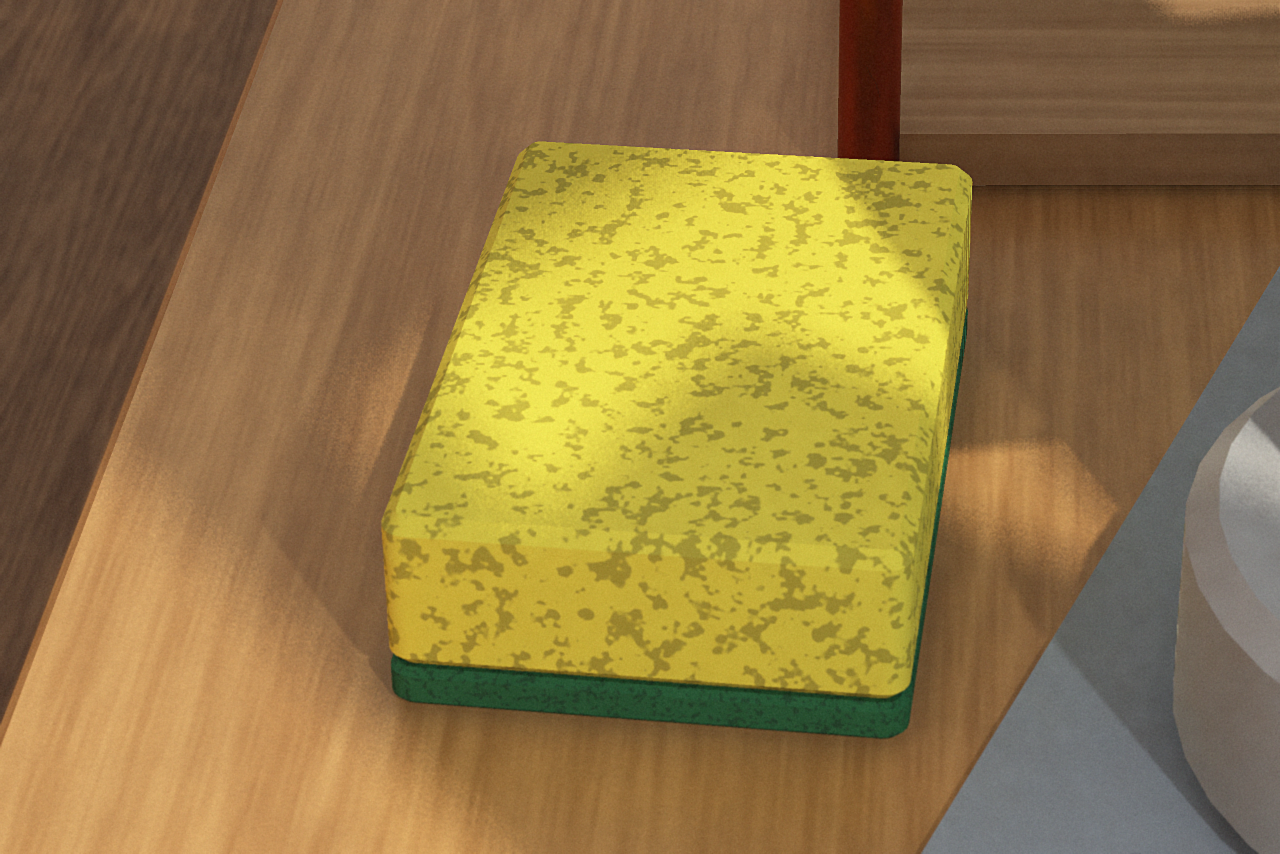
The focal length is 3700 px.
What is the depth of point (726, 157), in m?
0.567
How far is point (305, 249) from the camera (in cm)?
60.5
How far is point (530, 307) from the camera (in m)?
0.530
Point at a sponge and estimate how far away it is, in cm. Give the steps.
Pixel: (688, 443)
Edge pixels: (422, 413), (948, 454)
Apparent span = √((948 - 422)² + (454 - 413)²) = 528 px
True span ≈ 7.6 cm
Distance = focal length × true span / apparent span = 3700 × 7.6 / 528 = 53.3 cm
